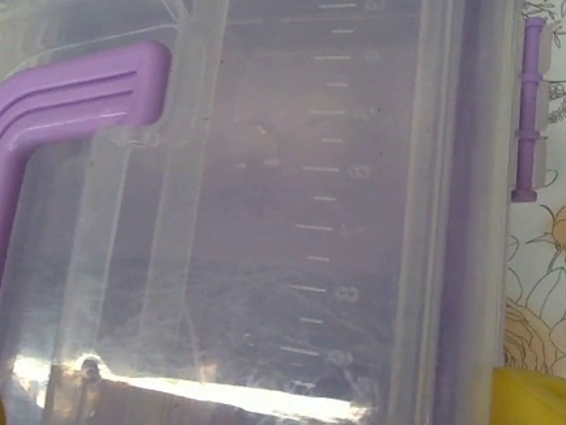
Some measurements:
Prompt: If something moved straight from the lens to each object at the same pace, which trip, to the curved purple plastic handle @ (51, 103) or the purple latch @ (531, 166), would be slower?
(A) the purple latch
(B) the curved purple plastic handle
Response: (A) the purple latch

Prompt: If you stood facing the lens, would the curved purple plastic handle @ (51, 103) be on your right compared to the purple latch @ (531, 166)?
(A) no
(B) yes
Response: (B) yes

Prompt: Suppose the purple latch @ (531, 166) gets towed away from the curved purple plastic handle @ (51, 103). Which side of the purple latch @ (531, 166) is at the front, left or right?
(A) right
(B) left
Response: (A) right

